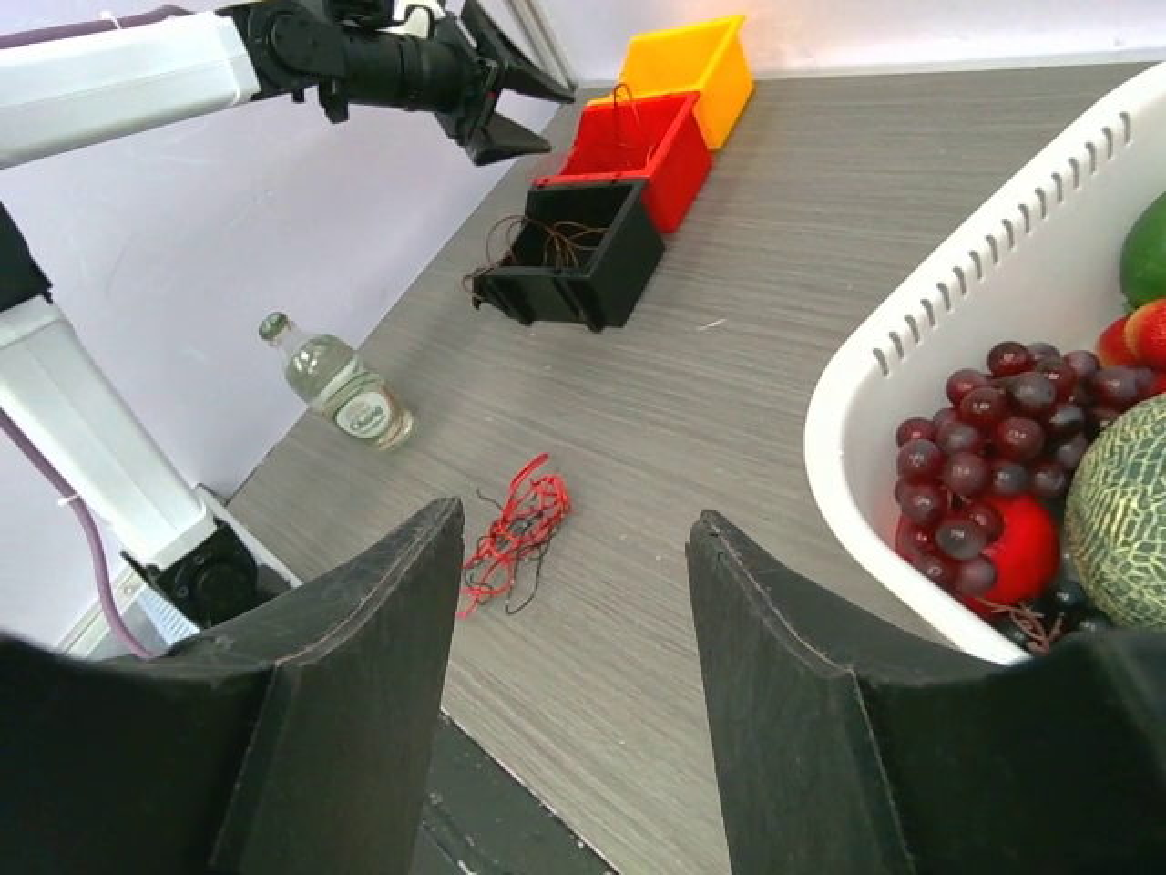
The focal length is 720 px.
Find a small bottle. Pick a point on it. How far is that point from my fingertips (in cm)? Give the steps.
Where the fingertips would meet: at (572, 523), depth ≈ 14.9 cm
Small bottle: at (325, 372), depth ≈ 63.0 cm
Ahead = object depth - fingertip depth = 63.0 - 14.9 = 48.1 cm
Right of the fingertips ≈ -22.8 cm
Down from the fingertips ≈ -7.5 cm
Total distance = √(ahead² + right² + down²) = √(48.1² + (-22.8)² + (-7.5)²) = 53.8 cm
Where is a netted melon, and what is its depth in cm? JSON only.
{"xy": [1115, 511], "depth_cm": 29.2}
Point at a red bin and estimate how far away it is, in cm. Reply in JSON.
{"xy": [665, 159], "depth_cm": 65.6}
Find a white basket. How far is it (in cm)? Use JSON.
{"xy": [1026, 272], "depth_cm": 37.1}
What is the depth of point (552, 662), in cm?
49.4
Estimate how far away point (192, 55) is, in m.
0.45
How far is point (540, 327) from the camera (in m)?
0.71
